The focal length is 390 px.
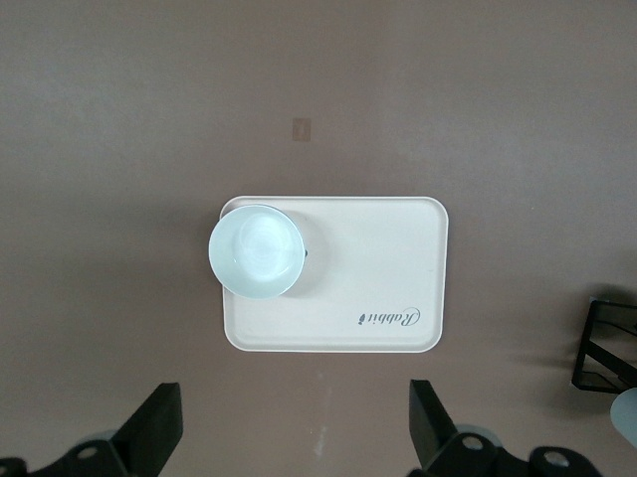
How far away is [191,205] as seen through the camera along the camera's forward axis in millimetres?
525

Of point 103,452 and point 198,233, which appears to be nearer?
point 103,452

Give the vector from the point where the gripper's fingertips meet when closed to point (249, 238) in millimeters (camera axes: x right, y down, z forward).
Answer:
(-85, -69, 347)

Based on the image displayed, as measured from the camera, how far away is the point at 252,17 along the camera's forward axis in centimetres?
48.5

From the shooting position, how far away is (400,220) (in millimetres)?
522

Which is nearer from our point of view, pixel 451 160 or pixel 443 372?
pixel 451 160

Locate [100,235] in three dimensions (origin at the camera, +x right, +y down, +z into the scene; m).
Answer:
(-0.309, -0.011, 0.534)

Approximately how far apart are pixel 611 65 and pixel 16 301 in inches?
34.25

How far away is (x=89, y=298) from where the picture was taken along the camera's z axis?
1.803ft

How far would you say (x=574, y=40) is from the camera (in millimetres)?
482

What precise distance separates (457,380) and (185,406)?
404 mm

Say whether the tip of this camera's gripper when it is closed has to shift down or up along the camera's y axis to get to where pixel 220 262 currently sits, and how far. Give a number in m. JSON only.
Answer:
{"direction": "up", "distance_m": 0.037}

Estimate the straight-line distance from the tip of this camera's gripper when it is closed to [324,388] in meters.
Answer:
0.428

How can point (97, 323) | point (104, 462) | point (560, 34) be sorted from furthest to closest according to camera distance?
point (97, 323) > point (560, 34) > point (104, 462)

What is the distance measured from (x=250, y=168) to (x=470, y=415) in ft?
1.572

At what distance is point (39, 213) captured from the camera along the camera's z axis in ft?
1.743

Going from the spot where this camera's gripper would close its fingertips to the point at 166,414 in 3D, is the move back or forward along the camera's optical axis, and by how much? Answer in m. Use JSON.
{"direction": "back", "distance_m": 0.028}

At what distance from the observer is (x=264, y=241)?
0.513 meters

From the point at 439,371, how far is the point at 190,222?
41.2 centimetres

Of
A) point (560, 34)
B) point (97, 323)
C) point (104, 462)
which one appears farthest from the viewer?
point (97, 323)

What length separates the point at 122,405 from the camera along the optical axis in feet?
1.888

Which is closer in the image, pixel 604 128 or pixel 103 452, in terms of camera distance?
pixel 103 452

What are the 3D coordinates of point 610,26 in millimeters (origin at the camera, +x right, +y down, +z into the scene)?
(361, -271, 479)

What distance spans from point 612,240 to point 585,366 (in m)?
0.183

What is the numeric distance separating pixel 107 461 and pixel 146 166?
0.484 m

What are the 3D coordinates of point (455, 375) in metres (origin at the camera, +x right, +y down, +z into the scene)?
(0.194, 0.193, 0.558)

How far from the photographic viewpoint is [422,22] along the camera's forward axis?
18.98 inches
